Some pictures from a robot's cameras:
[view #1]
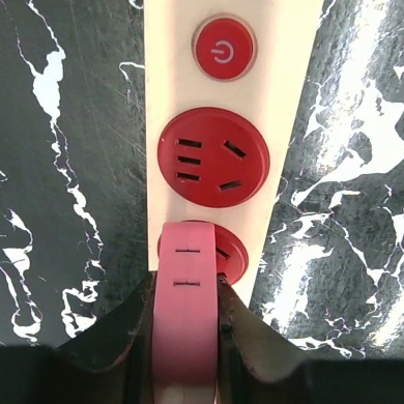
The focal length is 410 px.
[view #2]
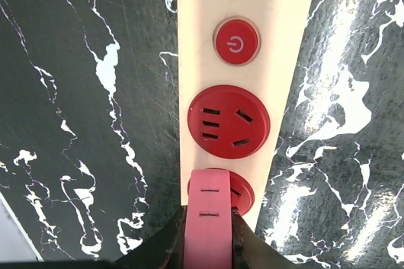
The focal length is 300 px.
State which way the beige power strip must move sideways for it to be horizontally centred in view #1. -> left
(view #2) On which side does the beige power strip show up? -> right
